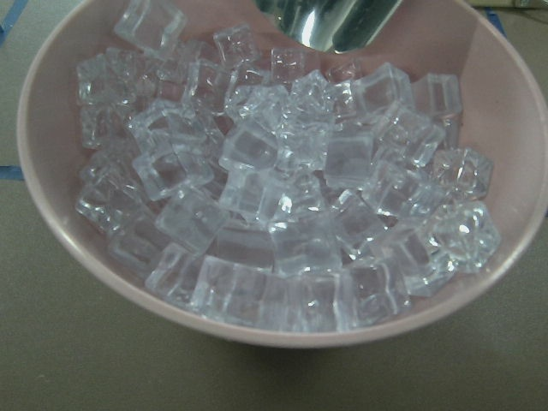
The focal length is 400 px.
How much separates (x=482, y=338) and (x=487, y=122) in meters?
0.11

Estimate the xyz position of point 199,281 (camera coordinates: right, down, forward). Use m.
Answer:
(-0.025, 0.025, 0.134)

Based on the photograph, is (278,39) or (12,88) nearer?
(278,39)

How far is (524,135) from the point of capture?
6.45 inches

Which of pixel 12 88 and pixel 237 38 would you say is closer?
pixel 237 38

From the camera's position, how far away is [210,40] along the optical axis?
227 mm

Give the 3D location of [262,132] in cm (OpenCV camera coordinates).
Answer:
(-0.6, -3.7, 19.3)

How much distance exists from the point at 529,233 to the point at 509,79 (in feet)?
0.27

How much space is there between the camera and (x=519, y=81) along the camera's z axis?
0.561 feet

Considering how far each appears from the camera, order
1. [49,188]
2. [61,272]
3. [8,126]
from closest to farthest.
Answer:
[49,188] → [61,272] → [8,126]

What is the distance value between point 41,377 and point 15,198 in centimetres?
10.6

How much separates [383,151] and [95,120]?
5.30 inches

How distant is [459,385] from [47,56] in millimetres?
242

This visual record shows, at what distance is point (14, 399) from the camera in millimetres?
183

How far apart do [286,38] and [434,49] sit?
8.3cm

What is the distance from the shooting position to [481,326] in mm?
212

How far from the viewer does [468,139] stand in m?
0.19

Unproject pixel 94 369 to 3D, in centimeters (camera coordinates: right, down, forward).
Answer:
(-8.7, 7.8, 19.2)

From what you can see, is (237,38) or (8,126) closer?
(237,38)

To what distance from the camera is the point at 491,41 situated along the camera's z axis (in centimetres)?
18.3

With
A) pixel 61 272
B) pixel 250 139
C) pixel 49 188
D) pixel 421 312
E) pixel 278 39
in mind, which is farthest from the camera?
pixel 278 39

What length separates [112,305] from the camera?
0.21m

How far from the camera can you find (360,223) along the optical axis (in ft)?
0.57
